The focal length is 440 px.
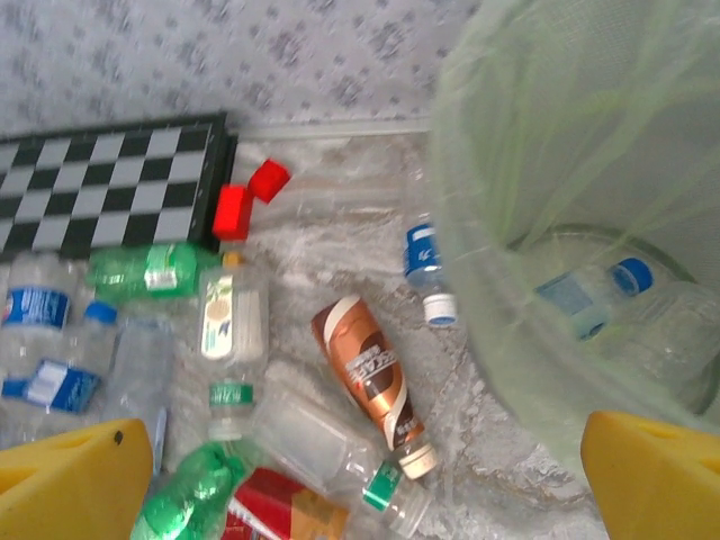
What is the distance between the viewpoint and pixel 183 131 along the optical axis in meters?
0.550

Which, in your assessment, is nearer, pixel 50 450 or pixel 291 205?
pixel 50 450

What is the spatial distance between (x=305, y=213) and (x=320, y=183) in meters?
0.043

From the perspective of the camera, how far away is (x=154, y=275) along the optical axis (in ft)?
1.481

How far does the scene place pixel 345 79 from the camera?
527mm

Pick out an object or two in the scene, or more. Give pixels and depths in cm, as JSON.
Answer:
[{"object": "blue cap", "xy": [637, 273], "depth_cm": 39.1}, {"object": "bin", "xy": [563, 169], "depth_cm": 34.8}, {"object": "blue-labelled bottle", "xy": [424, 257], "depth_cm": 40.6}, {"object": "brown bottle", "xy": [366, 366], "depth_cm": 37.8}]

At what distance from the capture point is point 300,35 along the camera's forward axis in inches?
18.78

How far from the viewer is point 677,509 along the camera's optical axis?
0.220ft

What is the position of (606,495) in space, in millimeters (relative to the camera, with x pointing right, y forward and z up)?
(48, 86, -44)

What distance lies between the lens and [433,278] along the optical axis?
1.338 feet

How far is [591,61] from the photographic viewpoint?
262 mm

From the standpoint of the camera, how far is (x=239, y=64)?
51.9 centimetres

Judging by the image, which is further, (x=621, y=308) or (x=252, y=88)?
(x=252, y=88)

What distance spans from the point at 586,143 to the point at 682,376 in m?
0.203

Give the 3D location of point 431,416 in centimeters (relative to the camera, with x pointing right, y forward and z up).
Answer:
(6.5, 40.6, -13.6)

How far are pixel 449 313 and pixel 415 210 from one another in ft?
0.478

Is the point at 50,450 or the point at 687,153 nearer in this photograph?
the point at 50,450

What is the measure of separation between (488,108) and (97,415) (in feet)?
1.565
